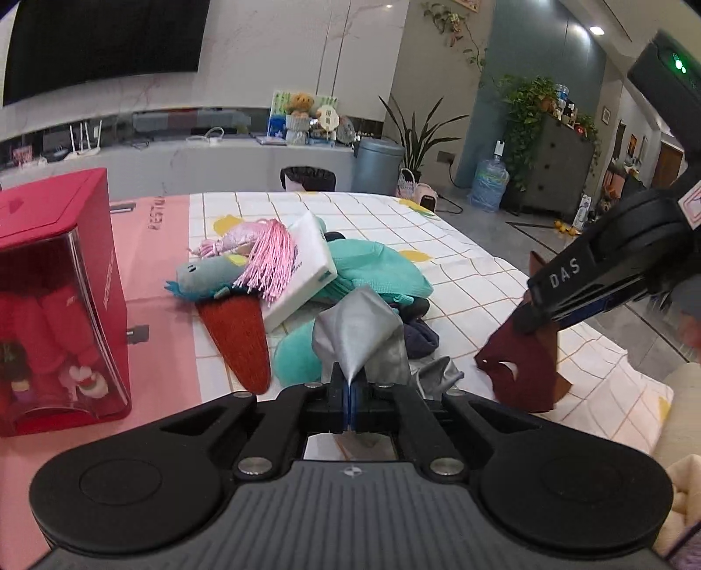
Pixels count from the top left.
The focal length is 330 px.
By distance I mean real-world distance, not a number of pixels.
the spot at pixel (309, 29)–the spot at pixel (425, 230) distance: 166.6 cm
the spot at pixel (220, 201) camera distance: 41.5 cm
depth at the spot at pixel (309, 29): 135.5 cm
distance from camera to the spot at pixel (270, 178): 154.9 cm
